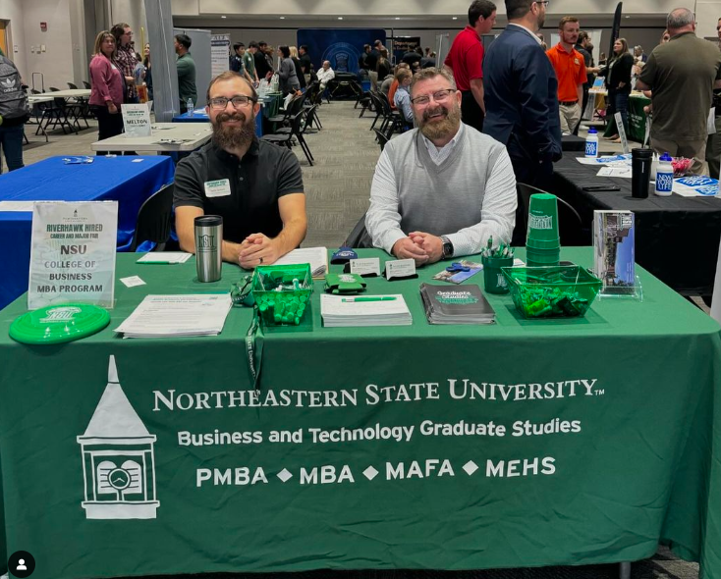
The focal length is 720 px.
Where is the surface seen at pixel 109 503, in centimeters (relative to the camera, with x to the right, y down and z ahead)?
(-55, 47, 157)

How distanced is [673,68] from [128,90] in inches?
247

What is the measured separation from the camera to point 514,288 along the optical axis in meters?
1.67

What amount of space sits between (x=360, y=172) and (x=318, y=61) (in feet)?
52.0

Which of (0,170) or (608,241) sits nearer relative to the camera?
(608,241)

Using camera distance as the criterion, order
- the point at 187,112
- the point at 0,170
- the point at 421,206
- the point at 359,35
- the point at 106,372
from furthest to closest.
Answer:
1. the point at 359,35
2. the point at 187,112
3. the point at 0,170
4. the point at 421,206
5. the point at 106,372

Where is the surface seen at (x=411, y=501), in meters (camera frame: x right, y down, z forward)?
(0.11, 0.48, 1.63)

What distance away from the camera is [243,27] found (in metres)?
23.2

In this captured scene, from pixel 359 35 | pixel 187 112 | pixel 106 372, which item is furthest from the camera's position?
pixel 359 35

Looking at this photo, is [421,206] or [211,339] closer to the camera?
[211,339]

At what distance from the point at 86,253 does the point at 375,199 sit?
1.12m

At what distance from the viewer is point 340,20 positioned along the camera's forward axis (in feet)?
73.4

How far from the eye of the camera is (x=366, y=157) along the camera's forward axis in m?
9.55

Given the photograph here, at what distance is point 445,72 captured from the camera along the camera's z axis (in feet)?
8.20

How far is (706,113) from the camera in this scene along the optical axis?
4918mm

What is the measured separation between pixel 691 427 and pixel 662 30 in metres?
23.9

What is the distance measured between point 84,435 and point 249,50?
49.3 ft

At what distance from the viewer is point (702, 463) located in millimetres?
1620

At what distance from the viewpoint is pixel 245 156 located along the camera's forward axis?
103 inches

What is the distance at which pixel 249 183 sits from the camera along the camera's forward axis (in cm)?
261

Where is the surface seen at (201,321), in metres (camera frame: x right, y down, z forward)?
(-0.35, 0.07, 1.59)

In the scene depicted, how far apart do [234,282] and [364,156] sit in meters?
7.92
